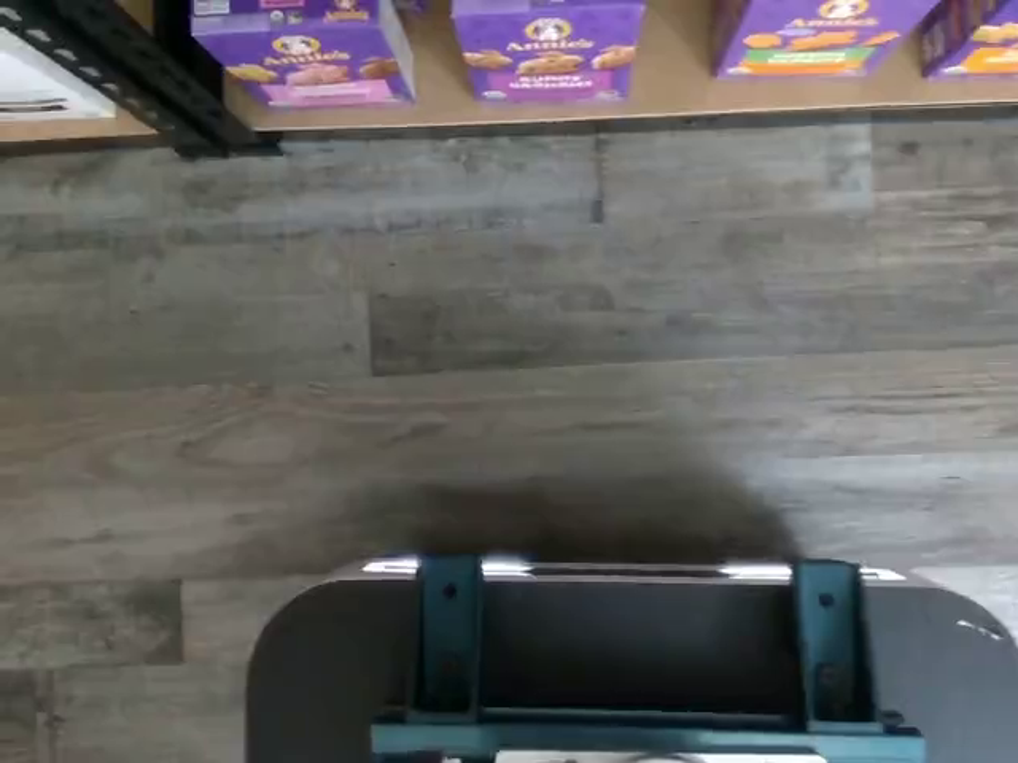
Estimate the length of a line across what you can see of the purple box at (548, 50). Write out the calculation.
Actual size: about 13.6 cm
Edge pixels: (463, 50), (635, 50)
Size in pixels = 635 - 463 = 172 px
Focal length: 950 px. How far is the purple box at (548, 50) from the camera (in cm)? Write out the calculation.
Distance from the camera = focal length * actual size / size in pixels = 950 * 13.6 / 172 = 75.1 cm
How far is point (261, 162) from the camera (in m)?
0.98
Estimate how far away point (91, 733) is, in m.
0.97
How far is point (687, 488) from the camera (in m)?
0.94
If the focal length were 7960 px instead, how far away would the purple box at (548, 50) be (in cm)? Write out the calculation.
Distance from the camera = focal length * actual size / size in pixels = 7960 * 13.6 / 172 = 629.4 cm
